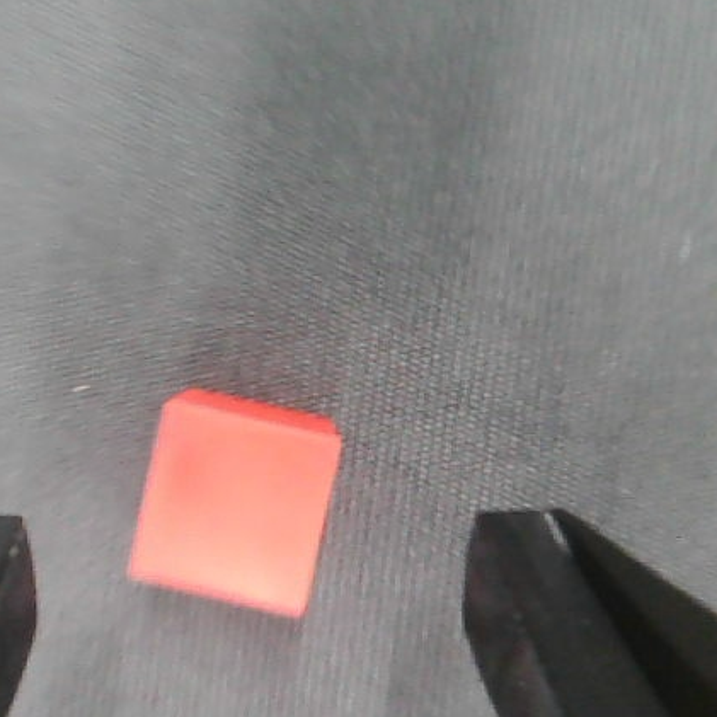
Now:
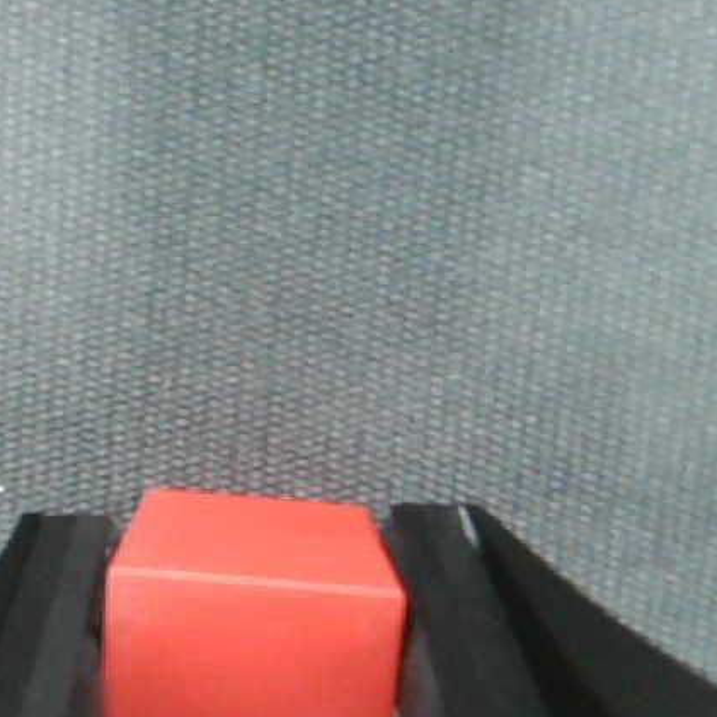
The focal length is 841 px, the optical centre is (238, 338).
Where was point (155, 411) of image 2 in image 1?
[189, 336]
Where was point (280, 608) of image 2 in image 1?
[258, 425]
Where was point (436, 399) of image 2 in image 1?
[375, 335]
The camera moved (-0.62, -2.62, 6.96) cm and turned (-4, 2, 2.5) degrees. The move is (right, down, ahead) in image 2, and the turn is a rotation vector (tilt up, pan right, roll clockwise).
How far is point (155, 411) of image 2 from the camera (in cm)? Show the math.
Same point in image 1: (189, 336)
Lens distortion: small
With the camera's turn undone = (189, 336) rotated by (4, -2, -2.5) degrees = (158, 280)
Disparity in y = 280 − 411 = -131 px
Pixels from centre = 280 − 338 = -58 px
Depth = (focal length × move down − pixels from centre × move ahead) / disparity = (841 × (-2.62) − (-58) × 6.96) / (-131) = (-2203.42 − (-403.68)) / (-131) = -1799.74 / (-131) = 13.7 cm
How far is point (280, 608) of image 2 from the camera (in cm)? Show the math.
Same point in image 1: (258, 425)
Lens distortion: small
With the camera's turn undone = (258, 425) rotated by (4, -2, -2.5) degrees = (231, 366)
Disparity in y = 366 − 608 = -242 px
Pixels from centre = 366 − 338 = 28 px
Depth = (focal length × move down − pixels from centre × move ahead) / disparity = (841 × (-2.62) − 28 × 6.96) / (-242) = (-2203.42 − 194.88) / (-242) = -2398.3 / (-242) = 9.9 cm
